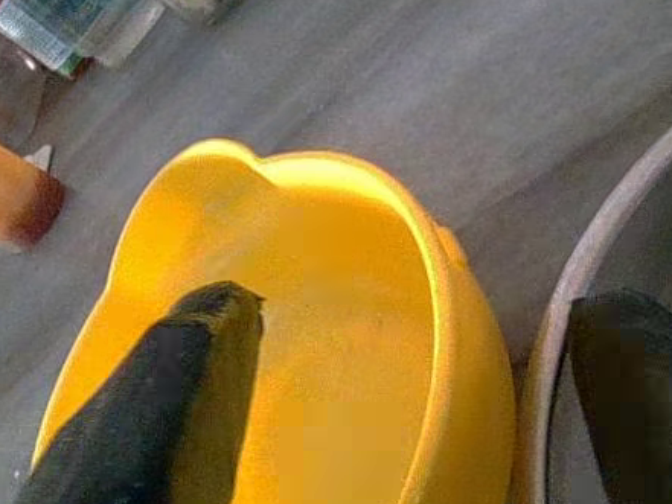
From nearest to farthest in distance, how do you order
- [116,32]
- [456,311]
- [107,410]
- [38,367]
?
[107,410]
[456,311]
[38,367]
[116,32]

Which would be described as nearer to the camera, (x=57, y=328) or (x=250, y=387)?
(x=250, y=387)

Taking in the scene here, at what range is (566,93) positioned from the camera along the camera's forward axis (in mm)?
167

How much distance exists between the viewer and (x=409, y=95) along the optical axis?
209 millimetres

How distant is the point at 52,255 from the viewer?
0.340 meters

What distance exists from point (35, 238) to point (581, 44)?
1.013ft

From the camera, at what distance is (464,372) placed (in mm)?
91

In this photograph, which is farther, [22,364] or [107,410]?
[22,364]

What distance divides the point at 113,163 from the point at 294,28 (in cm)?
13.1

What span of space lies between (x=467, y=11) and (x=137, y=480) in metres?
0.193

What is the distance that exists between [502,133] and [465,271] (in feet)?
0.270

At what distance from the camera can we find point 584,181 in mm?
151

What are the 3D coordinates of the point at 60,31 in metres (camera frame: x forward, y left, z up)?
(0.398, 0.174, 0.139)

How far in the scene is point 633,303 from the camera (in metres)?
0.091

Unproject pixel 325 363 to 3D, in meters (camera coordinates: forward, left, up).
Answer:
(0.174, 0.003, -0.032)

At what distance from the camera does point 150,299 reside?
169 mm

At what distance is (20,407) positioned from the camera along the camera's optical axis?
0.938 feet

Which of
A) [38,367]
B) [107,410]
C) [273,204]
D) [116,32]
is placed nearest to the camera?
[107,410]

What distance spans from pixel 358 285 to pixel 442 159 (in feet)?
0.160

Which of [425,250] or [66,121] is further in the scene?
[66,121]

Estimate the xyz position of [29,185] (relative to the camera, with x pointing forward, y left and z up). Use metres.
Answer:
(0.351, 0.172, 0.037)

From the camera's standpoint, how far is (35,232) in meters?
0.356

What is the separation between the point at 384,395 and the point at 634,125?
91 millimetres
